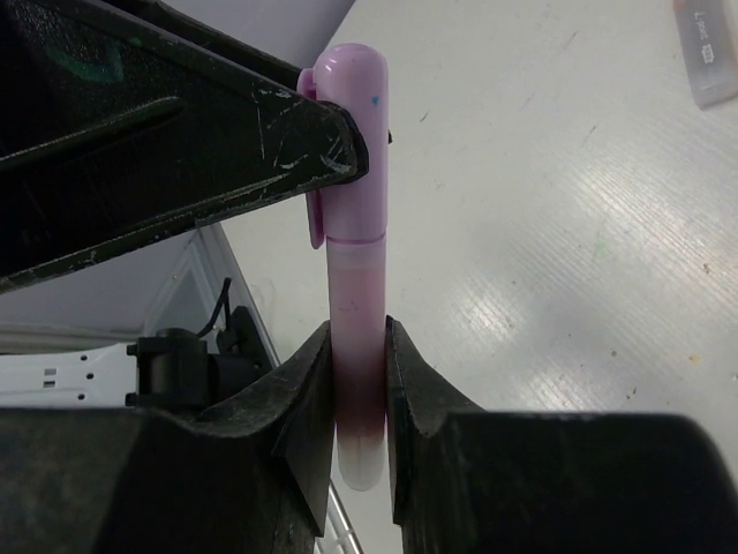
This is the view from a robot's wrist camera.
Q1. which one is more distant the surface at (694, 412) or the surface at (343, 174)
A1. surface at (694, 412)

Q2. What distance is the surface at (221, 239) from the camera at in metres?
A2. 0.665

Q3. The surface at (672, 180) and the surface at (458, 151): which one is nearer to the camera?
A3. surface at (672, 180)

